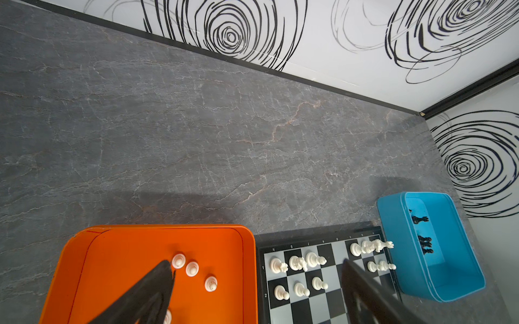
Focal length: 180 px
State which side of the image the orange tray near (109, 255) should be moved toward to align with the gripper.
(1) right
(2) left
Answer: 1
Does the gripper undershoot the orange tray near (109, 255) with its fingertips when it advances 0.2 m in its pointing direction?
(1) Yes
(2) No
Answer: 2
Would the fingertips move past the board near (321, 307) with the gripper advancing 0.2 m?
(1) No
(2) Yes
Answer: 2
